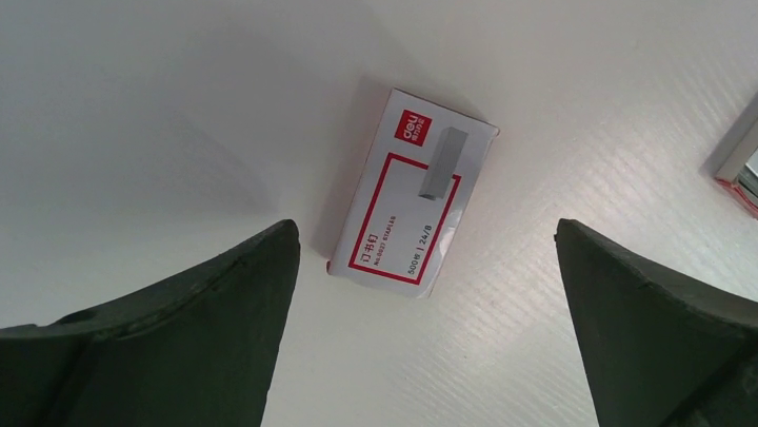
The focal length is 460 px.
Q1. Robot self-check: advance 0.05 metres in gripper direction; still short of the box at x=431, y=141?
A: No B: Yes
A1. A

